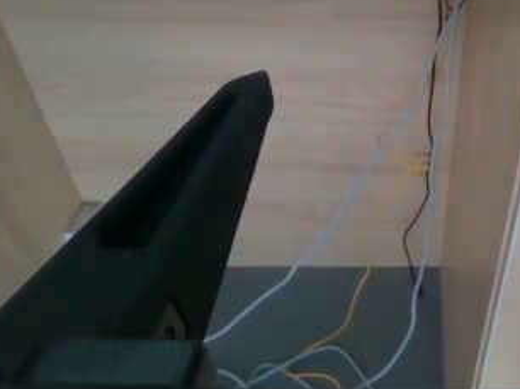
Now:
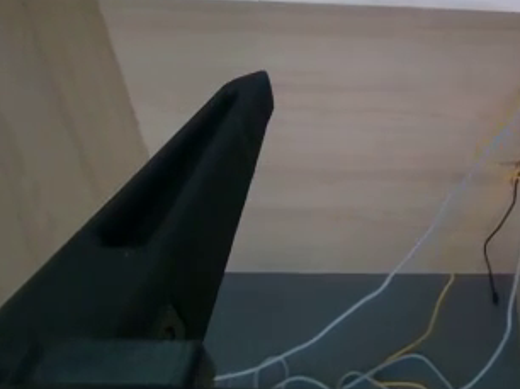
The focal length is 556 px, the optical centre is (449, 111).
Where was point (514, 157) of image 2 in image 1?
[423, 146]
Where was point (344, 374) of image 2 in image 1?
[257, 366]
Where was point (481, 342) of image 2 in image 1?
[397, 334]
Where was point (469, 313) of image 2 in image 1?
[388, 305]
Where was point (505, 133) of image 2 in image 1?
[409, 124]
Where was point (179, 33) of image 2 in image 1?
[72, 22]
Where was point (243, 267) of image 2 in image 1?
hidden
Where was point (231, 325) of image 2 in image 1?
hidden
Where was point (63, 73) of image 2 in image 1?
out of view
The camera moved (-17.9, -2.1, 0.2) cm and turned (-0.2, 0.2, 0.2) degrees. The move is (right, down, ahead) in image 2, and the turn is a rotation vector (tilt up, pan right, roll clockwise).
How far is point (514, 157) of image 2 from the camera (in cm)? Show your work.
In image 1: (423, 146)
Lens distortion: small
With the camera's turn undone = (423, 146) rotated by (0.2, -0.2, -0.2) degrees = (421, 144)
Shift in x = 421 − 514 = -93 px
Pixels from centre = 421 − 449 = -28 px
Depth = (focal length × move right − pixels from centre × move ahead) / shift = (556 × (-17.9) − (-28) × 0.2) / (-93) = (-9952.4 − (-5.6)) / (-93) = -9946.8 / (-93) = 107.0 cm
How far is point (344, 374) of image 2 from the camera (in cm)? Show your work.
In image 1: (257, 366)
Lens distortion: small
With the camera's turn undone = (257, 366) rotated by (0.2, -0.2, -0.2) degrees = (256, 365)
Shift in x = 256 − 344 = -88 px
Pixels from centre = 256 − 449 = -193 px
Depth = (focal length × move right − pixels from centre × move ahead) / shift = (556 × (-17.9) − (-193) × 0.2) / (-88) = (-9952.4 − (-38.6)) / (-88) = -9913.8 / (-88) = 112.7 cm
